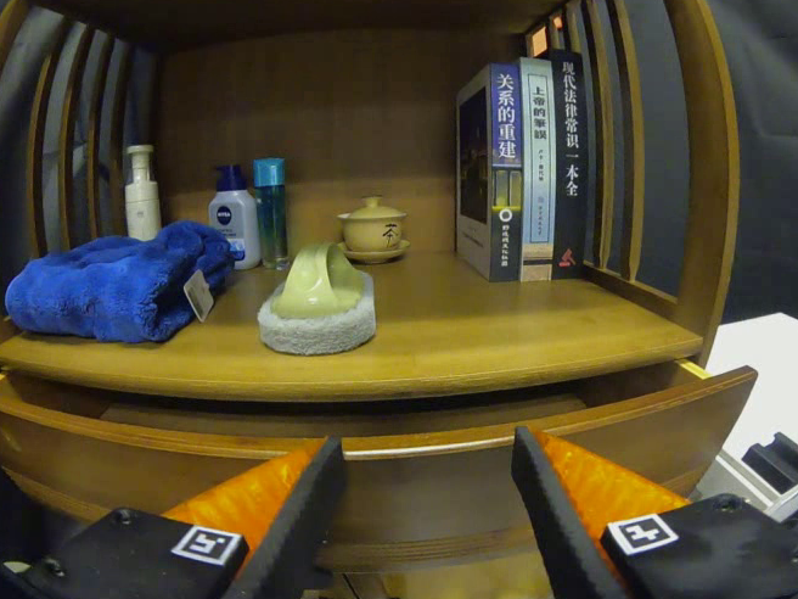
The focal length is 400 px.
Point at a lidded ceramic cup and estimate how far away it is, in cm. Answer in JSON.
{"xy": [375, 228], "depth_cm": 44.6}
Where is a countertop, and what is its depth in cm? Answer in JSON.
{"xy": [484, 339], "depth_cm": 24.7}
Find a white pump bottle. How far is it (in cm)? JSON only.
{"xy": [144, 194], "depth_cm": 38.8}
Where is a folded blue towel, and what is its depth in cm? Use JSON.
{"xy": [121, 285], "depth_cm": 20.4}
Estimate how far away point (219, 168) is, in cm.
41.7
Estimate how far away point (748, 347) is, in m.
0.470
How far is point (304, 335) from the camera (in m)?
0.221
